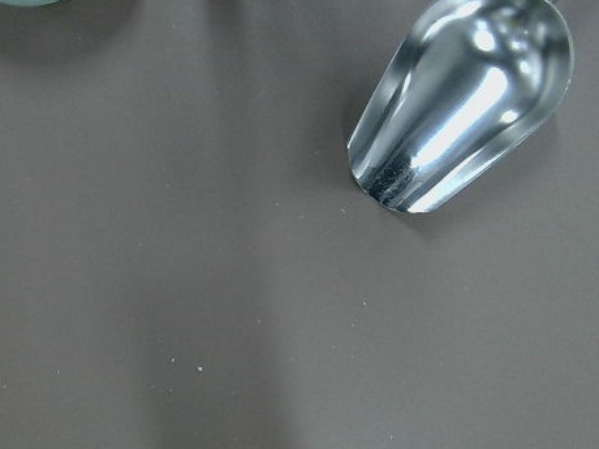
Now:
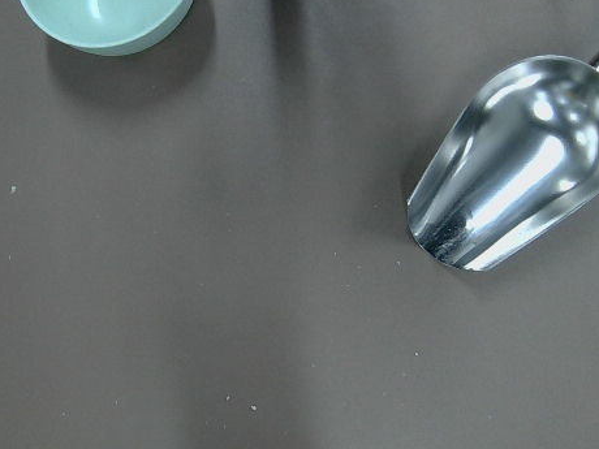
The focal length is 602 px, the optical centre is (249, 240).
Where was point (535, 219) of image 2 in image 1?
[481, 154]
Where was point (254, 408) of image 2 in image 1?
[201, 368]
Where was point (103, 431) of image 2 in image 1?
[46, 402]
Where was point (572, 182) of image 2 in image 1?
[517, 114]
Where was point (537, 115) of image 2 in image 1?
[478, 45]
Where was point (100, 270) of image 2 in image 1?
[35, 235]
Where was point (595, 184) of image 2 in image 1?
[540, 113]
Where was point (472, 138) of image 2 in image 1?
[410, 73]
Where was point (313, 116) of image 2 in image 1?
[248, 61]
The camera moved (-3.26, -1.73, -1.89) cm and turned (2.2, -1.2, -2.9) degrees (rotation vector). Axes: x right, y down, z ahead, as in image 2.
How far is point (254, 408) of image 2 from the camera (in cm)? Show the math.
Same point in image 1: (201, 368)
Lens distortion: small
With the camera's turn undone = (201, 368) rotated by (-2.2, 1.2, 2.9) degrees = (206, 390)
Disparity in x = 206 - 254 = -48 px
Pixels from centre = 206 - 249 = -43 px
Depth = (focal length * move right - pixels from centre * move ahead) / disparity = (602 * (-3.26) - (-43) * (-1.89)) / (-48) = (-1962.52 - 81.27) / (-48) = -2043.79 / (-48) = 42.6 cm
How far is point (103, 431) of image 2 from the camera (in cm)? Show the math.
Same point in image 1: (46, 402)
Lens distortion: small
With the camera's turn undone = (46, 402) rotated by (-2.2, 1.2, 2.9) degrees = (49, 416)
Disparity in x = 49 - 103 = -54 px
Pixels from centre = 49 - 249 = -200 px
Depth = (focal length * move right - pixels from centre * move ahead) / disparity = (602 * (-3.26) - (-200) * (-1.89)) / (-54) = (-1962.52 - 378) / (-54) = -2340.52 / (-54) = 43.3 cm
